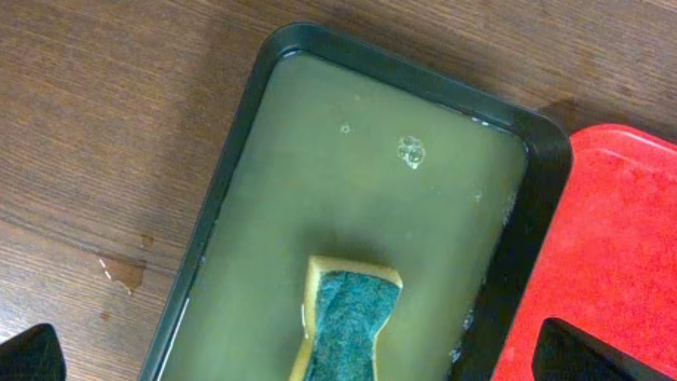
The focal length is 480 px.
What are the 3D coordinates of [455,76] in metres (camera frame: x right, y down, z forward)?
(0.075, -0.075, 0.316)

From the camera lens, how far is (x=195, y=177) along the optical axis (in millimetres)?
295

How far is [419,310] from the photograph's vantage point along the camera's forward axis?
313 mm

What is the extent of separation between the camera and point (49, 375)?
0.088 meters

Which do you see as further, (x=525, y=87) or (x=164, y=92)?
(x=525, y=87)

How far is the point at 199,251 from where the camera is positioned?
289 millimetres

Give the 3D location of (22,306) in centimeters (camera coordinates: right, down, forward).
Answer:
(-19.6, 7.2, 28.3)

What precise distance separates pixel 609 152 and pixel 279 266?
0.229 meters

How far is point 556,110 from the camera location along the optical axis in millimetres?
327

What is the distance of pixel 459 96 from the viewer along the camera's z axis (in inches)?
11.49

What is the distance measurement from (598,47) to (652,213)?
11.6 cm

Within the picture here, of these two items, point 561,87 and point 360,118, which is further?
point 561,87

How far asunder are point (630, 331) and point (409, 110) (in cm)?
21.0

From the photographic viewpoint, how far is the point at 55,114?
28.2cm

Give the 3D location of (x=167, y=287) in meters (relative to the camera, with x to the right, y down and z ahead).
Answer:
(-0.108, 0.061, 0.295)

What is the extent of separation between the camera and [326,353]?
0.916 feet

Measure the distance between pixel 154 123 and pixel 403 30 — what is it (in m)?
0.170

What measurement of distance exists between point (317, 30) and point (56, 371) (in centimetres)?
21.6

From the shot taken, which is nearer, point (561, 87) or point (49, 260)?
point (49, 260)

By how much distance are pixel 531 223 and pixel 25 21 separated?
33.3cm

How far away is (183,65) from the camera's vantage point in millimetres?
292
